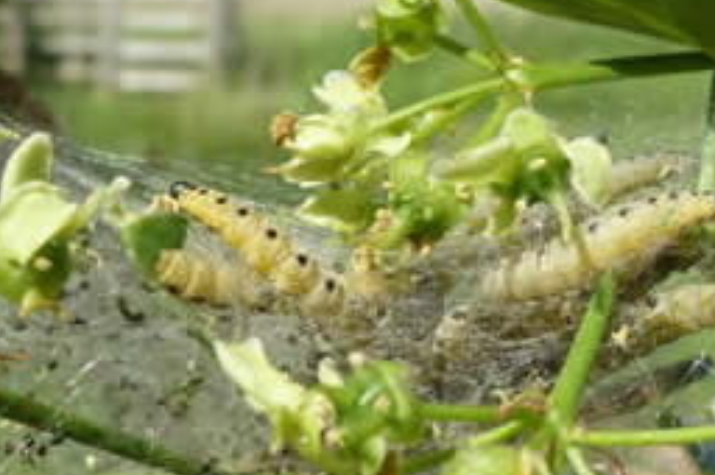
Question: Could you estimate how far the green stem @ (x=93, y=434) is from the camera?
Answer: Approximately 153 millimeters.

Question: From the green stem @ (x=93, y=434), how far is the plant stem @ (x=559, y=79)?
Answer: Approximately 49 millimeters.

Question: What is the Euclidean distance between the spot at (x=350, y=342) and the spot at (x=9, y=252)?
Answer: Approximately 31 millimeters.

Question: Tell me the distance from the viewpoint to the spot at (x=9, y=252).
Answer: Approximately 147 millimeters.

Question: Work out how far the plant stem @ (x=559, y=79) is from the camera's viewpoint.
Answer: Approximately 172 millimeters.

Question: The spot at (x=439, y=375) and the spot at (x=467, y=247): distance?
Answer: Approximately 12 millimeters.

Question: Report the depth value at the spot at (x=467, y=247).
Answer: Approximately 172 millimeters.

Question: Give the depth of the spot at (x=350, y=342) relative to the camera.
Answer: Approximately 164 millimeters.

